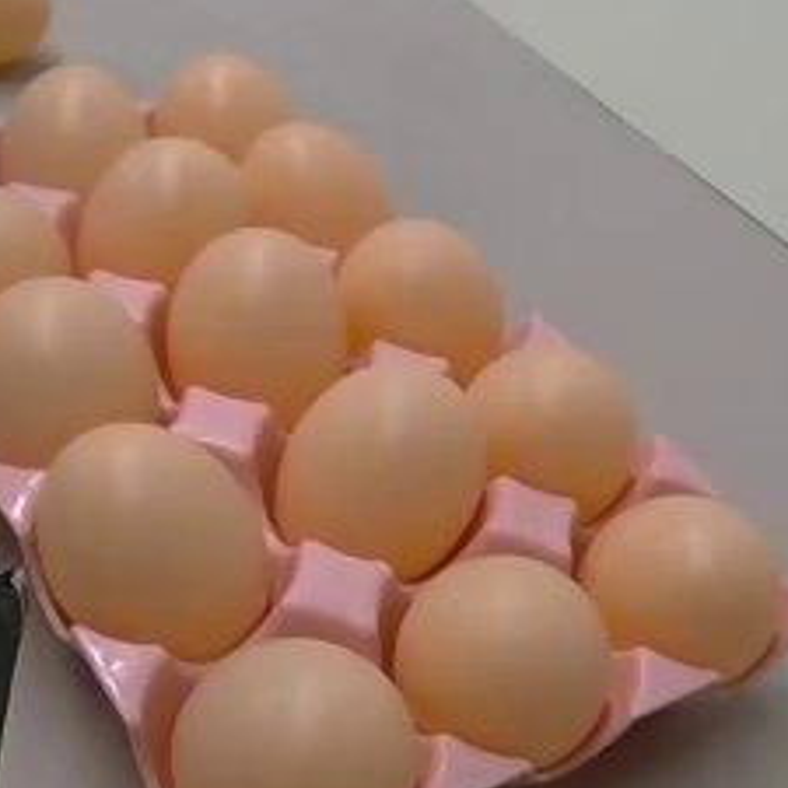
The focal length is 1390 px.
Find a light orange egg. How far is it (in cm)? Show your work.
Pixel: (316, 187)
Edge pixels: (247, 157), (392, 211)
Size in pixels = sqrt((392 - 247)**2 + (211 - 157)**2) = 155 px
Actual size ~ 3.9 cm
Distance = focal length * actual size / size in pixels = 1390 * 3.9 / 155 = 35.0 cm
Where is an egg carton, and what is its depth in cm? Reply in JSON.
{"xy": [330, 597], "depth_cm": 25.0}
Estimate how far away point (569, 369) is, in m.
0.295
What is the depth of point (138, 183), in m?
0.318
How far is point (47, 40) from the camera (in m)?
0.475
